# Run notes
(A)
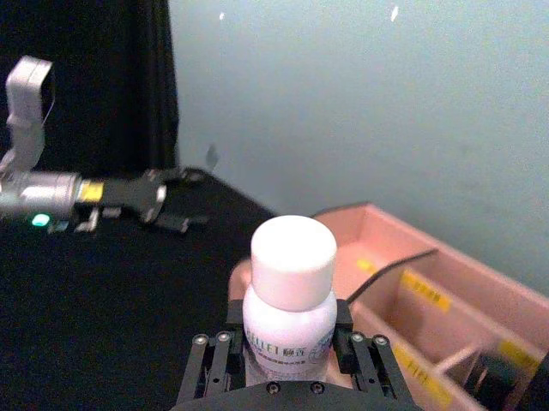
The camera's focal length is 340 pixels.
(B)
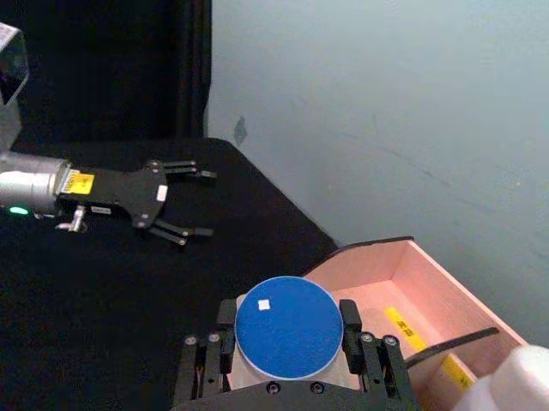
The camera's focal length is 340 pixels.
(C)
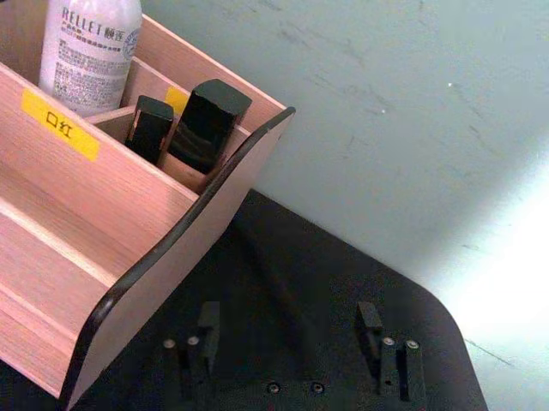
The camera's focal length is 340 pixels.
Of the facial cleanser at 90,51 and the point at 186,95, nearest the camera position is the facial cleanser at 90,51.
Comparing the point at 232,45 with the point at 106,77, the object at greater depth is the point at 232,45.
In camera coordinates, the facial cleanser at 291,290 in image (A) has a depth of 12 cm.
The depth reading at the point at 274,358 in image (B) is 14 cm.
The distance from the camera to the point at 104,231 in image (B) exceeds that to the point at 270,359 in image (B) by 35 cm.
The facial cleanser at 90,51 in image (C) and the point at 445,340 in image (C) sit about 42 cm from each other.
